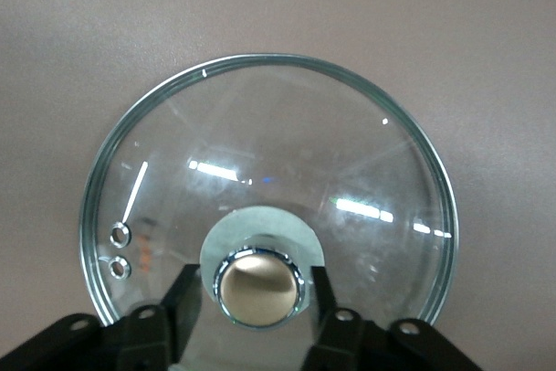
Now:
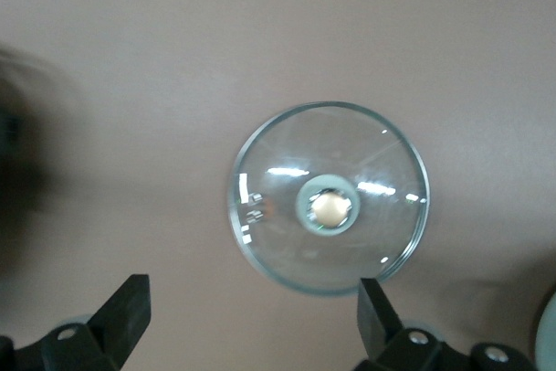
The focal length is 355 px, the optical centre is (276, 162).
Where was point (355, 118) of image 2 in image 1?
[337, 92]
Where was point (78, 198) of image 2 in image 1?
out of view
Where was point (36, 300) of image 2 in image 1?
out of view
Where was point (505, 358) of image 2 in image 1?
on the gripper
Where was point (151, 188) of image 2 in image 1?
out of view
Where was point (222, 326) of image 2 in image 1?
out of view
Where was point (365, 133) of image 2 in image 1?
[352, 123]
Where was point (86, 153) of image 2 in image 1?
out of view
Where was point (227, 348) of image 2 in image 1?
out of view
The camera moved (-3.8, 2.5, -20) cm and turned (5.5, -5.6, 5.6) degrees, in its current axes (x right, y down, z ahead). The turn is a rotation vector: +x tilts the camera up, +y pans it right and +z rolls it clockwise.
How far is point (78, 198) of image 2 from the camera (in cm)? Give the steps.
Same point in image 1: out of view, so can't triangulate
Depth ≈ 45.3 cm
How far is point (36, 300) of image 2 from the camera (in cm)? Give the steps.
Same point in image 1: out of view, so can't triangulate
Depth ≈ 46.5 cm
